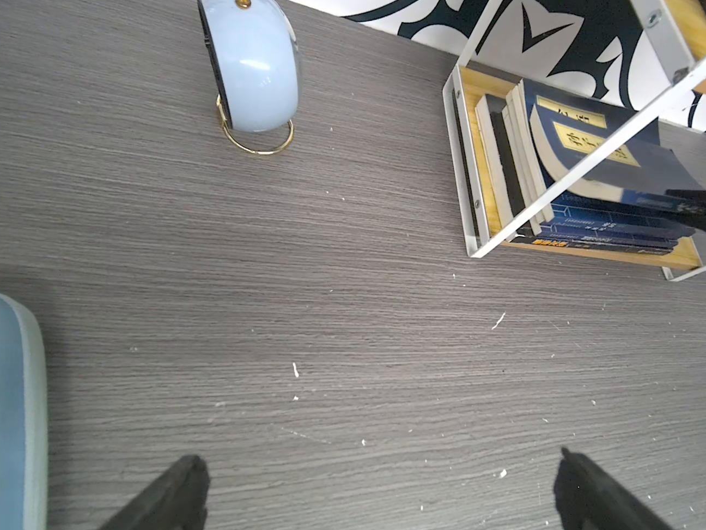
Relative to the camera, the surface at <679, 376> sits at a depth of 0.360 metres.
Ranking the surface at <181, 274> and the surface at <546, 349> by depth, the farther comes out as the surface at <546, 349>.
The surface at <679, 376> and the surface at <546, 349> are 0.170 metres apart.
A straight line from the surface at <99, 346> to the surface at <181, 274> would be 0.061 metres long.
The camera is separated from the surface at <23, 280> by 0.240 metres.
The photo places the surface at <640, 230> at a depth of 0.326 metres.
In camera coordinates, the surface at <99, 346> has a depth of 0.237 metres.
